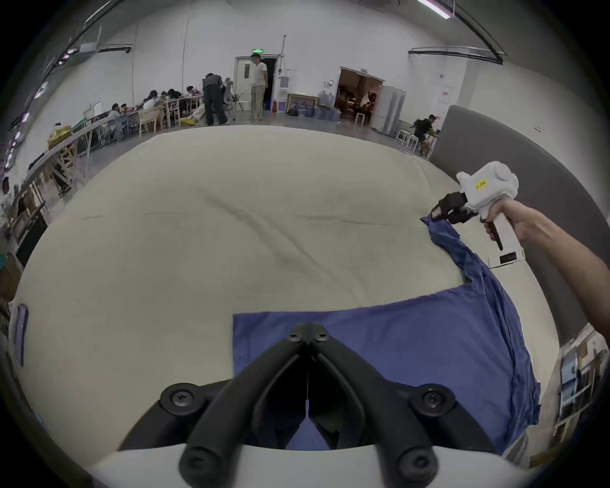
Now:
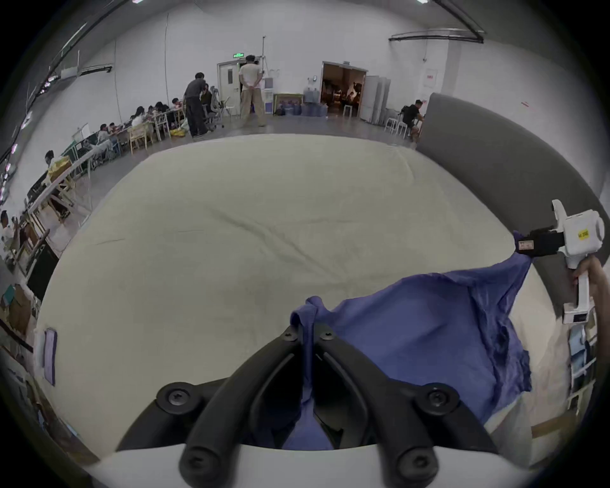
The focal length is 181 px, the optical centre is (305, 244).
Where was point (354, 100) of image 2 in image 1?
[367, 109]
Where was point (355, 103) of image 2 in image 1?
[367, 112]
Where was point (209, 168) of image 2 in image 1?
[210, 150]
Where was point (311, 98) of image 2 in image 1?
[325, 102]
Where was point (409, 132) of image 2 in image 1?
[419, 146]
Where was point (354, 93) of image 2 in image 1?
[368, 103]
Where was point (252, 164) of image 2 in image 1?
[258, 150]
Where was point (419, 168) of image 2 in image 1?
[436, 179]
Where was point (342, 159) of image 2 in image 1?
[359, 158]
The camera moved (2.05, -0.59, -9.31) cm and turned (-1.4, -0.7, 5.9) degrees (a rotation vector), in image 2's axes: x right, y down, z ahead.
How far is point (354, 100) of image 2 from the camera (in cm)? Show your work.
Match in image 1: (367, 109)
Lens distortion: too large to triangulate
Estimated depth ~ 556.6 cm
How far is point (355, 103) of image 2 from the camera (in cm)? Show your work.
Match in image 1: (367, 112)
Lens distortion: too large to triangulate
Estimated depth ~ 563.6 cm
